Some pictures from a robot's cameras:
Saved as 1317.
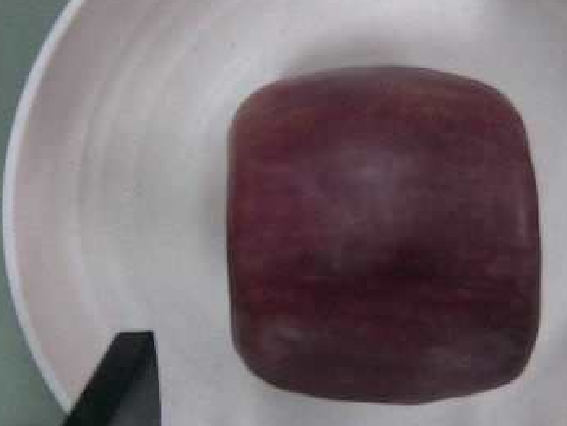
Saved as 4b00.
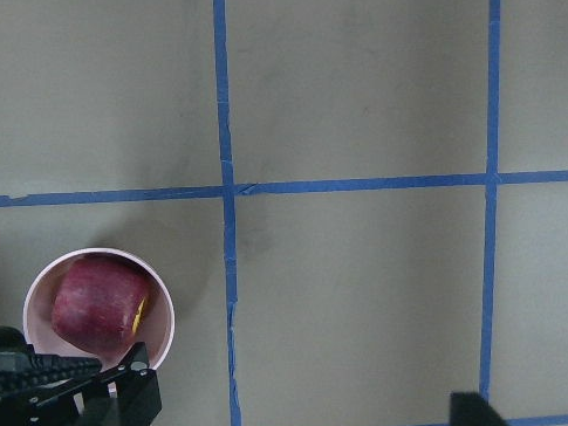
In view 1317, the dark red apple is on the right.
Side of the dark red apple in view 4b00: left.
